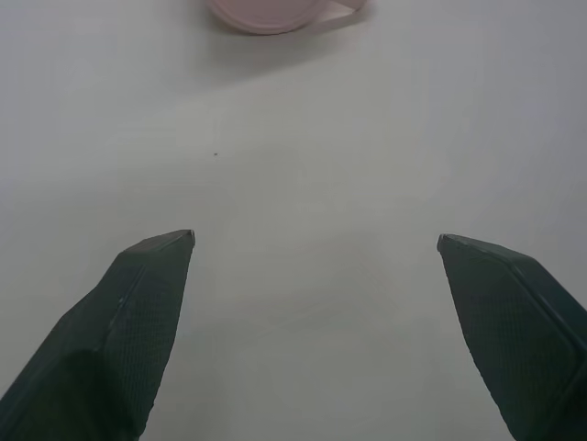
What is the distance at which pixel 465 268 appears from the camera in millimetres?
85

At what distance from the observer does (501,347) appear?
2.87 inches

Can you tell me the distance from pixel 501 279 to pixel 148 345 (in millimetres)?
71

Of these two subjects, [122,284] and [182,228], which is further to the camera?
[182,228]

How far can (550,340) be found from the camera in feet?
0.199

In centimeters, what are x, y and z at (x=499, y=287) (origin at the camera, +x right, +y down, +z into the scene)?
(4.2, 1.3, 7.3)

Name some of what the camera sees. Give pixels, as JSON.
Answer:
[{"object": "mug", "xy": [275, 12]}]

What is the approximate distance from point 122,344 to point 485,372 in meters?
0.073

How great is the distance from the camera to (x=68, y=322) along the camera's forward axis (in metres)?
0.059

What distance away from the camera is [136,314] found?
0.212 ft

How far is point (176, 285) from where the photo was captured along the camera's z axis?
0.281 feet

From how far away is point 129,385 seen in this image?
62 millimetres

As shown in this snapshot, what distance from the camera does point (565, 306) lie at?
0.061m

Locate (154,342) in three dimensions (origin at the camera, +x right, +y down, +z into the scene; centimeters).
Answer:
(-2.8, 2.4, 7.1)

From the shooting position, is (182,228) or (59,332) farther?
(182,228)
